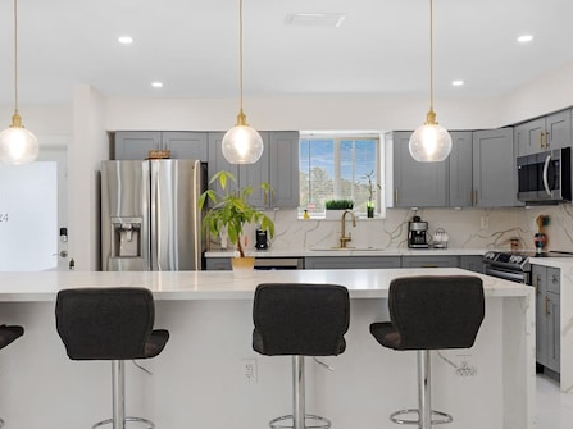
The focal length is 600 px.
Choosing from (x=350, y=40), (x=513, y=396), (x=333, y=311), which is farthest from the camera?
(x=350, y=40)

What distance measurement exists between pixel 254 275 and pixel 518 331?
1384 millimetres

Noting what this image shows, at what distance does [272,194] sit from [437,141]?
283cm

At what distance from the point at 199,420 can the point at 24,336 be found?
0.99 metres

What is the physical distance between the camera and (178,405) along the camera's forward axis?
3.02 metres

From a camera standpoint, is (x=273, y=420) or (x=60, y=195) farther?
(x=60, y=195)

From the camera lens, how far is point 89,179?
211 inches

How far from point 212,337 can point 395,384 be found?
0.97 meters

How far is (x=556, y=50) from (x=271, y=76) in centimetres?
220

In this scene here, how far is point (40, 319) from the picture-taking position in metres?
2.96

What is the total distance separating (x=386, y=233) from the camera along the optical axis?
21.0 feet

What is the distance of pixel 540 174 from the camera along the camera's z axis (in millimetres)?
5227

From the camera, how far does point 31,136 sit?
324 centimetres

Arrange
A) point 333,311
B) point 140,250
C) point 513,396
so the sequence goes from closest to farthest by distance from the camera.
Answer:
point 333,311
point 513,396
point 140,250

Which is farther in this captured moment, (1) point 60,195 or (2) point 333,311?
(1) point 60,195

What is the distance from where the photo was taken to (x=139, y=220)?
5476mm

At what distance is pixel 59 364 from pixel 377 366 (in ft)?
5.33

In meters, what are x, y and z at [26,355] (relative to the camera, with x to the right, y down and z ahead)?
(-1.32, 0.72, 2.97)

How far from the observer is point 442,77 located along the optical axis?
17.3ft

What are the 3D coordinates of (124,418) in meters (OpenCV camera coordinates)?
(-0.74, 0.93, 2.69)

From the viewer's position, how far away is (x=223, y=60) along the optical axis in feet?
15.2

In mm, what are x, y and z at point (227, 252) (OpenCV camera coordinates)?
(-573, 373, 5764)

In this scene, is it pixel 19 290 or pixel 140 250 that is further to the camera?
pixel 140 250
